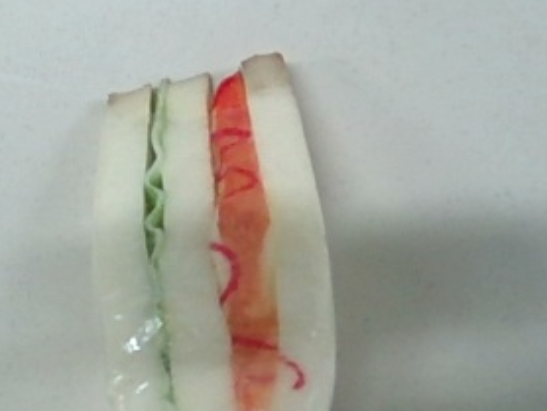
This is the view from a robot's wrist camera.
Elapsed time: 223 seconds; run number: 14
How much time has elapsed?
The elapsed time is 223 seconds.
Of the spot at pixel (193, 140) and the spot at pixel (355, 288), which one is farther from the camera?
The spot at pixel (355, 288).
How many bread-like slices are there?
Three
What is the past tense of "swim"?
Swam
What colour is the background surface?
The background surface is light grey or off-white.
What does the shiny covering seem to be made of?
Clear plastic
Which sits closer to the camera, the sandwich seen at (213, 309) or the spot at pixel (119, 67), in this frame?
The sandwich seen at (213, 309).
The spot at pixel (168, 321) is less than 9 cm from camera, true? Write 1 for yes and 0 for no.
0
